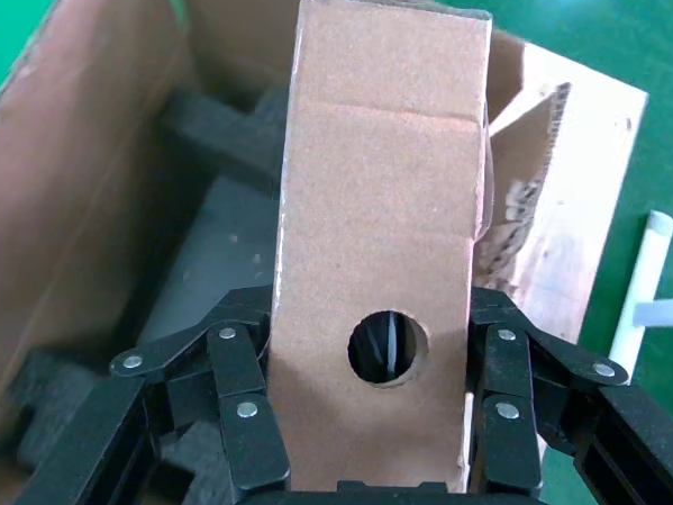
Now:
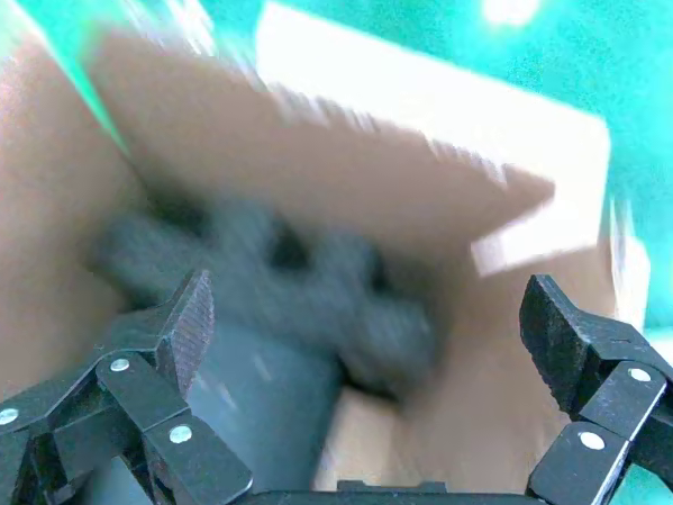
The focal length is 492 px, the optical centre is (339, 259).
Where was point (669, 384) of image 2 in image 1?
on the gripper
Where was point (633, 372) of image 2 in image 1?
on the gripper
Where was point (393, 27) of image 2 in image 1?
out of view
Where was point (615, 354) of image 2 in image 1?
on the gripper
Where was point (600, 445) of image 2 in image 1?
on the gripper
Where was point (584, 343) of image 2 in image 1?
on the gripper
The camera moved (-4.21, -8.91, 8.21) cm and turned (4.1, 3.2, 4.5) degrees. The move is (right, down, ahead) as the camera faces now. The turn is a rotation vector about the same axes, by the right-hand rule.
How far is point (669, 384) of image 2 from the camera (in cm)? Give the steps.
Match in image 1: it moves with the camera, so can't triangulate
Depth ≈ 10.1 cm
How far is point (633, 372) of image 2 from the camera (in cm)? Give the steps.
Match in image 1: it moves with the camera, so can't triangulate
Depth ≈ 10.0 cm
